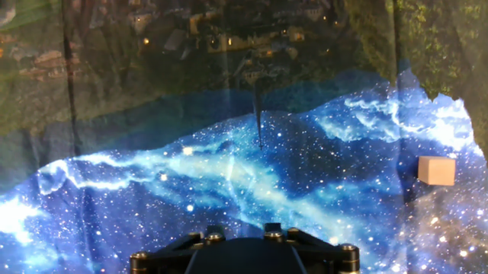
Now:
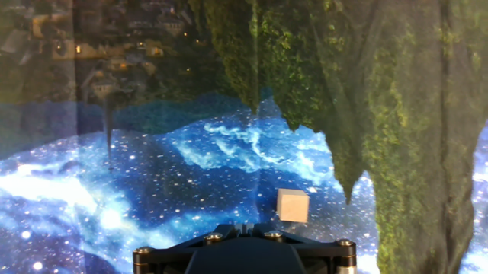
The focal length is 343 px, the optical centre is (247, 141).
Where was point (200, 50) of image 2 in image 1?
[339, 31]
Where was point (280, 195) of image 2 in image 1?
[425, 161]
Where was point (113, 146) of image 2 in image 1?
[262, 126]
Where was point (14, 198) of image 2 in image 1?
[179, 176]
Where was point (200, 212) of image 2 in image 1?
[342, 182]
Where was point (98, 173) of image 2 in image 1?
[250, 150]
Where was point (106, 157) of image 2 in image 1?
[256, 136]
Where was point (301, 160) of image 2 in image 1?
[441, 127]
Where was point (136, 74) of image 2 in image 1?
[280, 60]
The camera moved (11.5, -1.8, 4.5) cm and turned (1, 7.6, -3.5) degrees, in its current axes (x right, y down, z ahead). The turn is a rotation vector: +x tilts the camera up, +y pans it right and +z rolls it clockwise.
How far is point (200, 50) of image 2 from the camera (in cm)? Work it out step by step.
Match in image 1: (339, 31)
Lens distortion: small
Without the rotation = (339, 31) rotated by (-1, -7.6, 3.5) degrees = (297, 45)
Parallax in x = 297 − 200 = 97 px
Pixels from centre = 297 − 247 = 50 px
Depth = (focal length × move right − pixels from centre × move ahead) / parallax = (343 × 11.5 − 50 × 4.5) / 97 = (3944.5 − 225) / 97 = 3719.5 / 97 = 38.3 cm
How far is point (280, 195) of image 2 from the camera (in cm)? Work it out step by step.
Match in image 1: (425, 161)
Lens distortion: small
Without the rotation = (425, 161) rotated by (-1, -7.6, 3.5) degrees = (369, 175)
Parallax in x = 369 − 280 = 89 px
Pixels from centre = 369 − 247 = 122 px
Depth = (focal length × move right − pixels from centre × move ahead) / parallax = (343 × 11.5 − 122 × 4.5) / 89 = (3944.5 − 549) / 89 = 3395.5 / 89 = 38.2 cm
